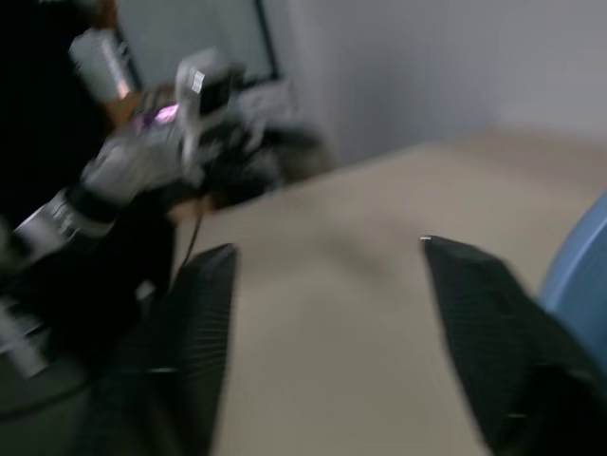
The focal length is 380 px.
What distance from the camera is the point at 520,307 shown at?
0.217 ft

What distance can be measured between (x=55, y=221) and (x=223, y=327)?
44.9cm

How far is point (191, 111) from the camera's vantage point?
0.354 meters

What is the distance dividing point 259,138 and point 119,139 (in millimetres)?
163

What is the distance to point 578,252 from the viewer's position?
0.168m

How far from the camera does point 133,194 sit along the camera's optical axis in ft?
1.479

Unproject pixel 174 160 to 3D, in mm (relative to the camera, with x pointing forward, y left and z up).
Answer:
(424, 142, 76)

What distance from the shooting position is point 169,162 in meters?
0.426

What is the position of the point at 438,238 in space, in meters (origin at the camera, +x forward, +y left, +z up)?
(0.099, -0.037, -0.003)

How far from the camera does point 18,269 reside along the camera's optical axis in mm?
434

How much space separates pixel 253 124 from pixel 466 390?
37.3 centimetres

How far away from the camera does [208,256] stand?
0.274 feet

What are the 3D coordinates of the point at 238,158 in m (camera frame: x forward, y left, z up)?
(0.409, 0.066, 0.075)

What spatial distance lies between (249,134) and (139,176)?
0.140 meters

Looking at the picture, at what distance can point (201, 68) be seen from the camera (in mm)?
337

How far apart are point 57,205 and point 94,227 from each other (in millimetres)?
47

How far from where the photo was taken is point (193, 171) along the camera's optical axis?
1.355 feet
